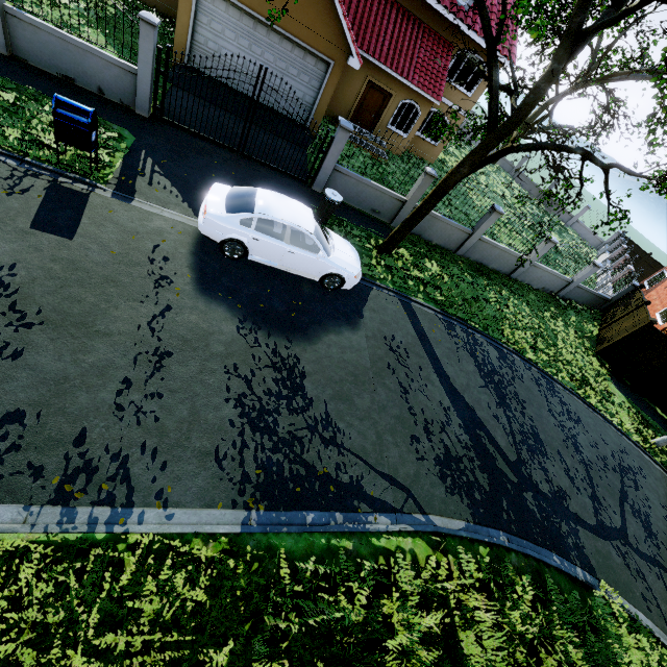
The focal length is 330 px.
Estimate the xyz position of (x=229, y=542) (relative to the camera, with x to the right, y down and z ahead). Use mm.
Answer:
(-1532, 3086, 4926)

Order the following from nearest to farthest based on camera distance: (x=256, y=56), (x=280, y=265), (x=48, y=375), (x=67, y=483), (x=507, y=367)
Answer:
(x=67, y=483) → (x=48, y=375) → (x=280, y=265) → (x=507, y=367) → (x=256, y=56)

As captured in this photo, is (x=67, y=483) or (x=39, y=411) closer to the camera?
(x=67, y=483)

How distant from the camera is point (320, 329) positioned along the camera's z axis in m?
8.44

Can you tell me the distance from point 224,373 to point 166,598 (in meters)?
3.43

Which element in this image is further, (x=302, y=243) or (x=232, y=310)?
(x=302, y=243)

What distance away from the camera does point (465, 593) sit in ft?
19.8

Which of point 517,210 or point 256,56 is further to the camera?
point 517,210

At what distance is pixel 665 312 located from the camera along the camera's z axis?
19.7 metres

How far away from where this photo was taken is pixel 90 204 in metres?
7.43

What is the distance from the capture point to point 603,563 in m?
8.17

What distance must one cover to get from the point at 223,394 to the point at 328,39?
45.7 ft

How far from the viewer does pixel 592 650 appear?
647 centimetres

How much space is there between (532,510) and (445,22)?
22045 millimetres

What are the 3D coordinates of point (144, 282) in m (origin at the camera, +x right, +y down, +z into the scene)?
(-3.89, -1.04, 6.86)

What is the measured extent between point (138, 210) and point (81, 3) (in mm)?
11648

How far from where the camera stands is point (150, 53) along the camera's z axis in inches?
360

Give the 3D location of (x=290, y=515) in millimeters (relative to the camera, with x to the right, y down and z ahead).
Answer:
(-716, 3012, 5523)

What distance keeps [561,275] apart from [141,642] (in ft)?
67.7

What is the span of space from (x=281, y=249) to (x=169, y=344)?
141 inches

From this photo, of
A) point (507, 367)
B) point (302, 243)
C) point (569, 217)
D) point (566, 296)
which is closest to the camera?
point (302, 243)

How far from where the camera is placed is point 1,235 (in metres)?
6.07

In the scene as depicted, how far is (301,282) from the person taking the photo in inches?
363
